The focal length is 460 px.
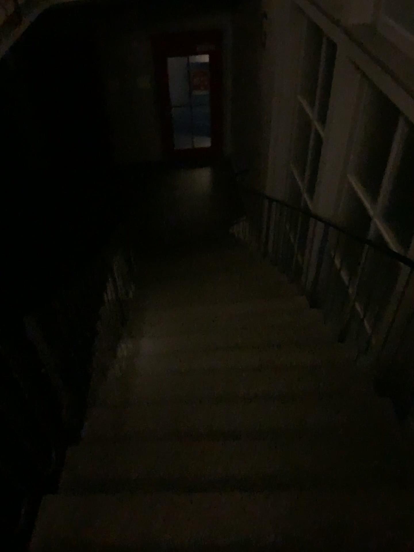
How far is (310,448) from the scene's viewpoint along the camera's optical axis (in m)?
2.14

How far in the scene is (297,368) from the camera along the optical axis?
2914 millimetres

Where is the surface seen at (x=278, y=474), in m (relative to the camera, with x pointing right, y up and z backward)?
(0.31, -0.87, -1.98)

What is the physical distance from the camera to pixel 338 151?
12.7 feet

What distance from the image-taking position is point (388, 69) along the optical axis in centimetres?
269

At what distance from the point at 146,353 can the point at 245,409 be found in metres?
1.03

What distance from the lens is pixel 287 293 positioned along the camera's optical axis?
14.5ft

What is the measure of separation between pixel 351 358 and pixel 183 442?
1.31m

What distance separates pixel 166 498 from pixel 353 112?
10.2ft

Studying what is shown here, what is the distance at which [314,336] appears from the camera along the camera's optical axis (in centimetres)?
337

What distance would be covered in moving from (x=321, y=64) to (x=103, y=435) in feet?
12.1

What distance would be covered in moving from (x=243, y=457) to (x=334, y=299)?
1.65 m

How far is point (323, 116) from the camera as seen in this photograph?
4383 mm

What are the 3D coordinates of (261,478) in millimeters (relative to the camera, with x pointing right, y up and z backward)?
(232, -883, -1961)

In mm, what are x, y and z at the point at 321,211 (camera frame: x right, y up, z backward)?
(1044, 533, -4195)

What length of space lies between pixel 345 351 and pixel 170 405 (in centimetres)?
125

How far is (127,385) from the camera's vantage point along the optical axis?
109 inches

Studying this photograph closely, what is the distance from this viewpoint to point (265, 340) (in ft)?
11.1
